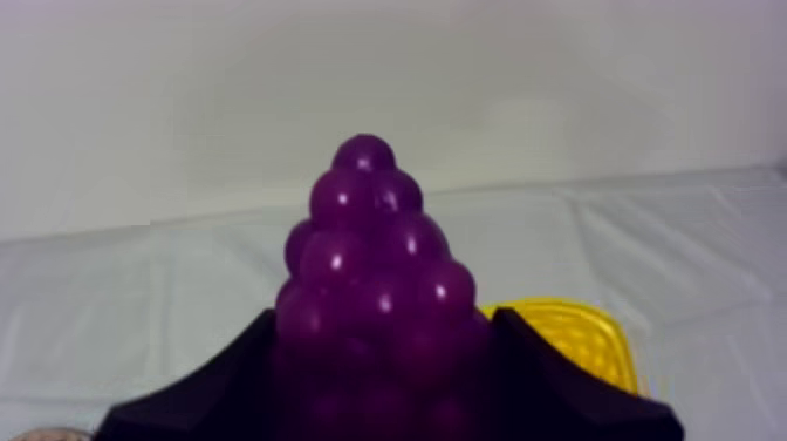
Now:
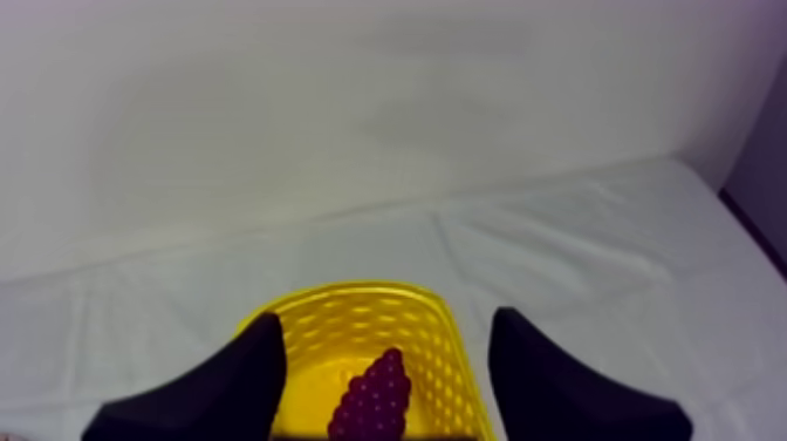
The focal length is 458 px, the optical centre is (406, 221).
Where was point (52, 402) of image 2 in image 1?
[133, 391]
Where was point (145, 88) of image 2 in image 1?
[285, 26]
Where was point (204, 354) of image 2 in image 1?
hidden
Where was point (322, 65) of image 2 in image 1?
[510, 32]
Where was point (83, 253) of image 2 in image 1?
[166, 206]
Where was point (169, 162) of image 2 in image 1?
[297, 115]
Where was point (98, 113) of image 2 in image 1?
[213, 50]
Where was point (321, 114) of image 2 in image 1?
[492, 84]
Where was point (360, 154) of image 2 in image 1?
[518, 131]
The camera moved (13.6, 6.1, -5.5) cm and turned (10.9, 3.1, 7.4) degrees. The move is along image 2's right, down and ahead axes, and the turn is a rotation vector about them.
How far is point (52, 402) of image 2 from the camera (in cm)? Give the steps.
Same point in image 1: (133, 391)
Lens distortion: too large to triangulate
Estimated depth ≈ 35.8 cm
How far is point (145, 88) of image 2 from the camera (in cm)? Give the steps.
Same point in image 1: (285, 26)
Lens distortion: too large to triangulate
Estimated depth ≈ 39.1 cm
